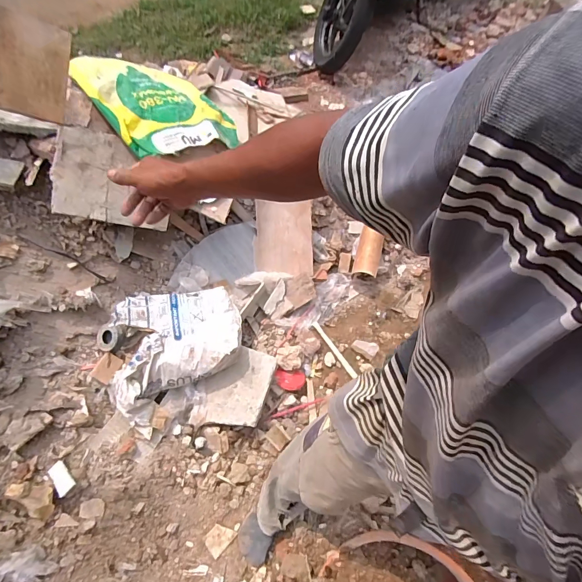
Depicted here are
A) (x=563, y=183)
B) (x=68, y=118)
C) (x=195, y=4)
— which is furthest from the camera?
(x=195, y=4)

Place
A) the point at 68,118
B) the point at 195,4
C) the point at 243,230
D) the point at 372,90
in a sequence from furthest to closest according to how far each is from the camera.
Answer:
the point at 195,4
the point at 372,90
the point at 243,230
the point at 68,118

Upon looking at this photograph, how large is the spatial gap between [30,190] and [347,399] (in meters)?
1.02

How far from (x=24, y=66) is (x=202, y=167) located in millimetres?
533

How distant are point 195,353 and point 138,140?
24.52 inches

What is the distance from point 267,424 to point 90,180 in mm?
881

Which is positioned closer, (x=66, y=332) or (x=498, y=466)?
(x=498, y=466)

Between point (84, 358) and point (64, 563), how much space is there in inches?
19.73

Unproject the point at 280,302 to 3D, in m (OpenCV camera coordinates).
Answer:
(-0.039, 0.043, 1.329)

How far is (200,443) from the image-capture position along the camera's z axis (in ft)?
3.67

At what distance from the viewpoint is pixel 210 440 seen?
113.2cm

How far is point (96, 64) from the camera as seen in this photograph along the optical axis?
1051 millimetres

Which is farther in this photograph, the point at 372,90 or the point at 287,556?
the point at 372,90

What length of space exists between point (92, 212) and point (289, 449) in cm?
79.9

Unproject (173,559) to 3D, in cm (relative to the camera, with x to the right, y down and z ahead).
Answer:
(-32.1, 73.5, 101.3)

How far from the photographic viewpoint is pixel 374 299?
1.41m

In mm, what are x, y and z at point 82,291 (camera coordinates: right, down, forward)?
(-611, 2, 1087)

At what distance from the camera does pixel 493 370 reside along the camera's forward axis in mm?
215

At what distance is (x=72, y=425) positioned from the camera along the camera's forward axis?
977mm

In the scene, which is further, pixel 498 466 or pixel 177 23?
pixel 177 23

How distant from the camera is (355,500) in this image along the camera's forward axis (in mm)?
657

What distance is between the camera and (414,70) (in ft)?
6.05

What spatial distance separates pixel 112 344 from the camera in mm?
1094
